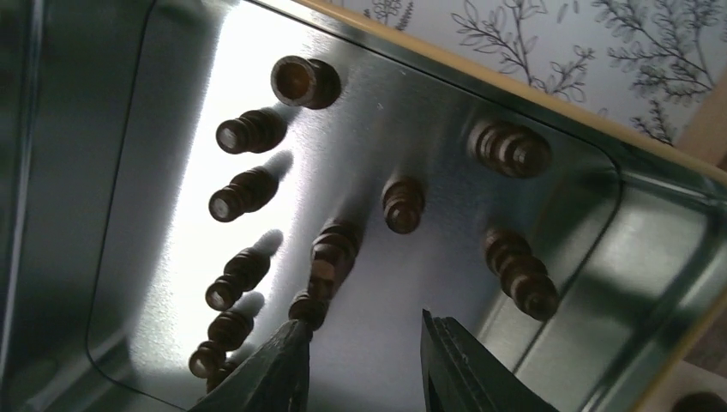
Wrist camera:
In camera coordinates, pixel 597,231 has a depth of 13 cm.
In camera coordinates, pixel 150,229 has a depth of 15 cm.
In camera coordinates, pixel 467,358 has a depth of 7 cm.
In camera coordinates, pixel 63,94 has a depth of 14 cm.
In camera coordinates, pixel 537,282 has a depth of 10 cm.
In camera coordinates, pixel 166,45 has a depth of 13 cm.
